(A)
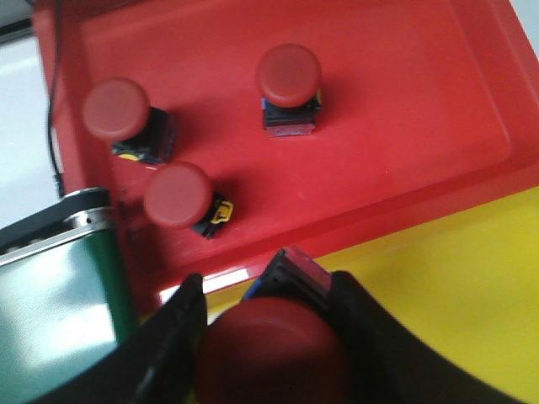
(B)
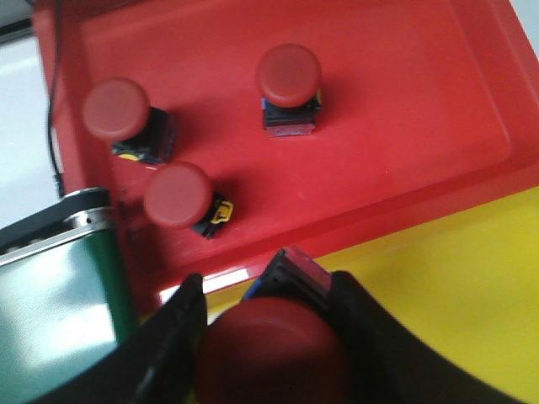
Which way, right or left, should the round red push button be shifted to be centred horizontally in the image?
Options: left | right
right
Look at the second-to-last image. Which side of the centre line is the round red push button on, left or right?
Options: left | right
left
